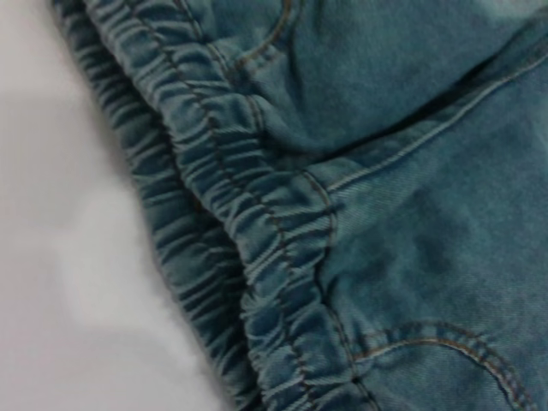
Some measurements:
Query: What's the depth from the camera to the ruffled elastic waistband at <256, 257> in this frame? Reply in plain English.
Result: The range from the camera to the ruffled elastic waistband at <256, 257> is 196 millimeters.
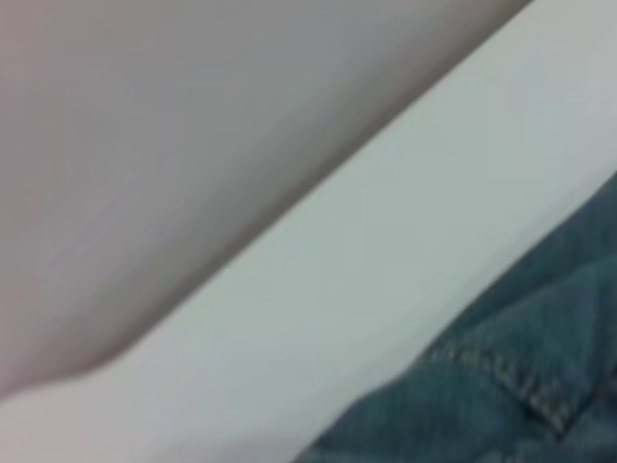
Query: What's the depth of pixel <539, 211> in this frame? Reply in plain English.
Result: The range from the camera to pixel <539, 211> is 370 millimeters.
